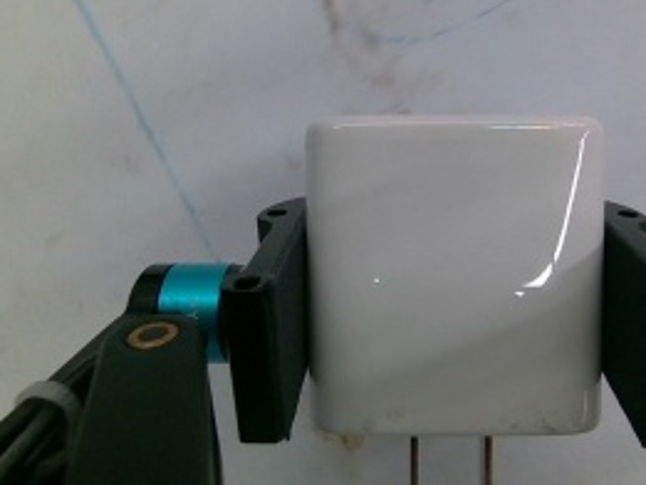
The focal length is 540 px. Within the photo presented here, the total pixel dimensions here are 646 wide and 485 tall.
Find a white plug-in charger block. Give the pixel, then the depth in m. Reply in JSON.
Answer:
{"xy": [451, 275], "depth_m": 0.070}

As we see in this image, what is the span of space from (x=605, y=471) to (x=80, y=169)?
0.512ft

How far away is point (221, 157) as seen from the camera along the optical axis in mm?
144

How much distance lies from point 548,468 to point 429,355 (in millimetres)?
84

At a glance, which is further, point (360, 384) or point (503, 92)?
point (503, 92)

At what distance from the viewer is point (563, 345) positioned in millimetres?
69

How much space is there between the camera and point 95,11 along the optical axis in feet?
0.491

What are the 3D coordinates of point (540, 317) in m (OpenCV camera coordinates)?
(0.029, 0.010, 0.069)

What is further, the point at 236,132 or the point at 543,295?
the point at 236,132

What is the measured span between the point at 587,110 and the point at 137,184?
0.119 metres

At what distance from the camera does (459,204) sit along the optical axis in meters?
0.070

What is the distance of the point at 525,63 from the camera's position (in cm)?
13.5

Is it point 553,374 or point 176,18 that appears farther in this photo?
point 176,18

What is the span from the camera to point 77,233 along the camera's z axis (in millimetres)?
148

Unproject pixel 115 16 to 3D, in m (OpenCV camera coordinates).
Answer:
(-0.054, -0.060, 0.149)

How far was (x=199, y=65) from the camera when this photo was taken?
14.6 centimetres

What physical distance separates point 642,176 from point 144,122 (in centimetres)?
13.1

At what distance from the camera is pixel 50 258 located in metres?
0.149
